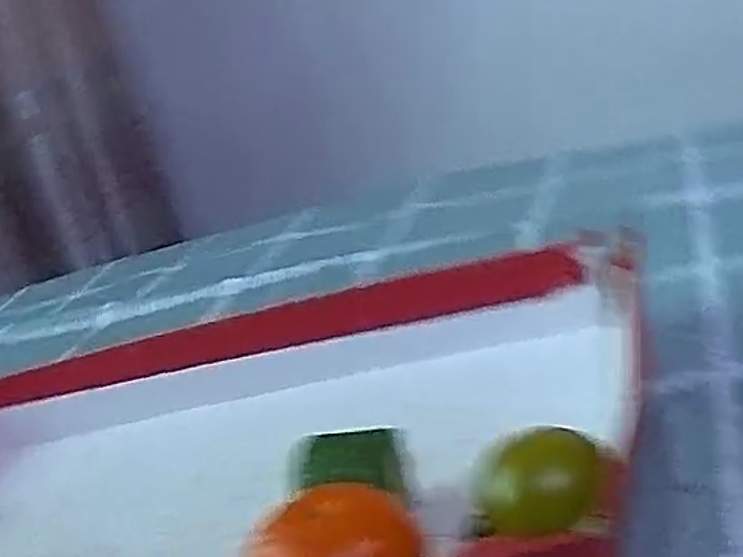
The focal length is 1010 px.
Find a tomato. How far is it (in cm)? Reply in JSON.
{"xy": [335, 536], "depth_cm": 23.4}
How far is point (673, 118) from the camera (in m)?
1.112
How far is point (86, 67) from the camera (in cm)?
136.0
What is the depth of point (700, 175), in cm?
55.3
